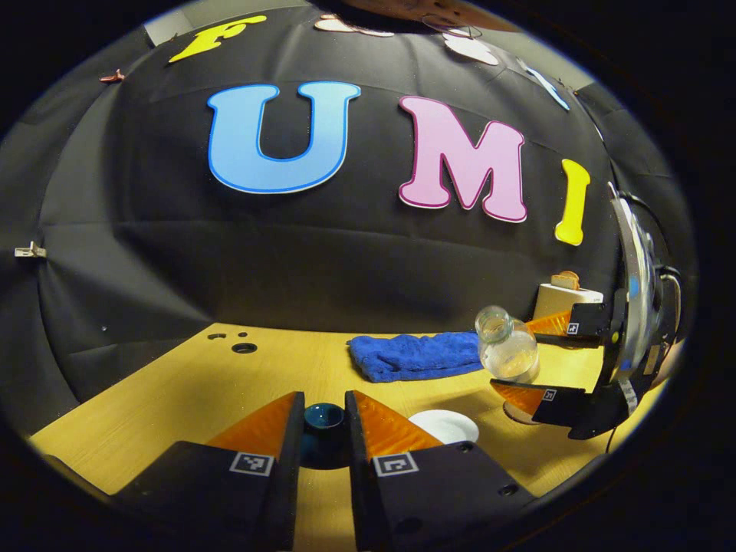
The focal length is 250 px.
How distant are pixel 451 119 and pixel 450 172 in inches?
6.10

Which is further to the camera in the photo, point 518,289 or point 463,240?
point 518,289

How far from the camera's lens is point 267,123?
37.7 cm

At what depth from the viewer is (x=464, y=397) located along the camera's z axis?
327 millimetres

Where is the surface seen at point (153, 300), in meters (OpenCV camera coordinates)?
(-0.545, 0.072, 0.460)

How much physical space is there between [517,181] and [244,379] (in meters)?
0.765

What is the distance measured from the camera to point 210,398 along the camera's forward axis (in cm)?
25.5

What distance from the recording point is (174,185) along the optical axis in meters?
0.379

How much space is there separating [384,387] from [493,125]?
27.74 inches

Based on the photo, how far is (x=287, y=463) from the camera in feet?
0.201

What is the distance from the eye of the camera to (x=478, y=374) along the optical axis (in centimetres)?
40.5

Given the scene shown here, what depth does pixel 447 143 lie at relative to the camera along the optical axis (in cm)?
45.7

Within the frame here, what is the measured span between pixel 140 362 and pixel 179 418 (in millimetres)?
423

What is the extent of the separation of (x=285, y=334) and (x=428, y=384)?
0.362 m

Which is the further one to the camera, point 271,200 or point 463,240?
point 463,240

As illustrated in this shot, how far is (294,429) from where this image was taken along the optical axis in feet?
0.292

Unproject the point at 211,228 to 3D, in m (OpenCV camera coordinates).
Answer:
(-0.326, -0.119, 0.440)

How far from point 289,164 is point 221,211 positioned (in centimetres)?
17.9

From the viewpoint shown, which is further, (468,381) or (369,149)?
(369,149)

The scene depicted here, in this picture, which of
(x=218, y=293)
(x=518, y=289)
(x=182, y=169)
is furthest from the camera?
(x=518, y=289)

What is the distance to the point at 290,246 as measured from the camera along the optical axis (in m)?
0.490

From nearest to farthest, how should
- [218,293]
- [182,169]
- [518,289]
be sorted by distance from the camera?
1. [182,169]
2. [218,293]
3. [518,289]

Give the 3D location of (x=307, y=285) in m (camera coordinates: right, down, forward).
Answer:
(-0.133, 0.024, 0.539)
